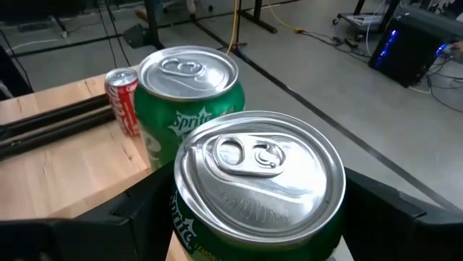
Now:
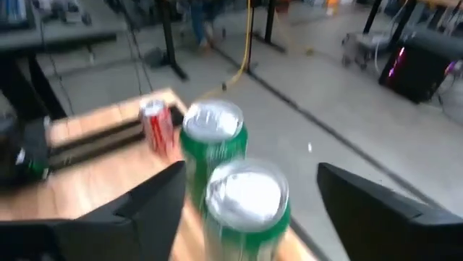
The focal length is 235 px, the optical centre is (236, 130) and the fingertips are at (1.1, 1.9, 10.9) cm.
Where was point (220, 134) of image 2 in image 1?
[201, 88]
